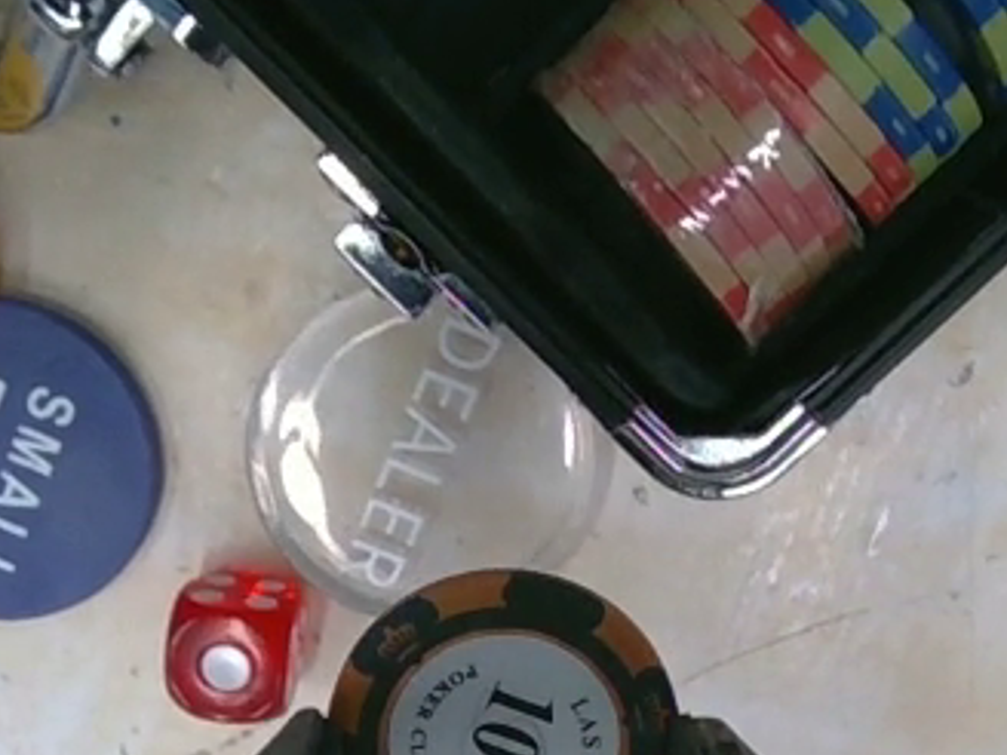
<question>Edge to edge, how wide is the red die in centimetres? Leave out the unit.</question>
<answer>2</answer>
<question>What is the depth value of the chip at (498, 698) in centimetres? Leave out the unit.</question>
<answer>15</answer>
